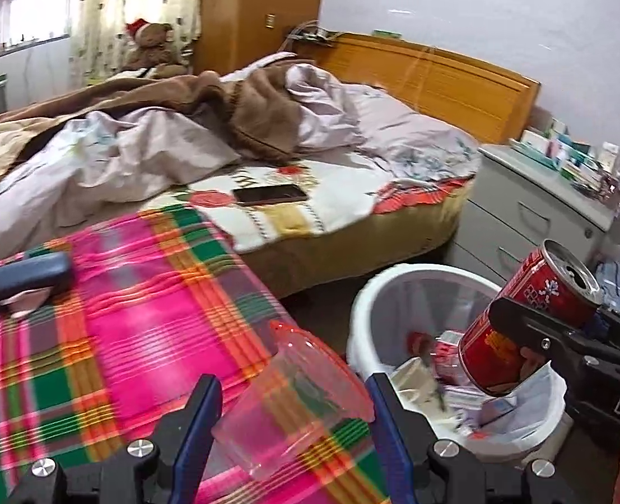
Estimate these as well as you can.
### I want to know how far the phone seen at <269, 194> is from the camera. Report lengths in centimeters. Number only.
74.5

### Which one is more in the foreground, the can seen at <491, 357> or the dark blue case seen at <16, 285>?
can

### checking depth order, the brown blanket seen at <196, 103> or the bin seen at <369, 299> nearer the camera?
bin

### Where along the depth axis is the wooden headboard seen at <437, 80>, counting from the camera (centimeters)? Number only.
121.2

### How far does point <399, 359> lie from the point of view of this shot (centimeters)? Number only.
39.6

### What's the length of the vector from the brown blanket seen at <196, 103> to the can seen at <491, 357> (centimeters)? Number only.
82.0

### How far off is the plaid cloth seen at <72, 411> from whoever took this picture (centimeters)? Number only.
18.5

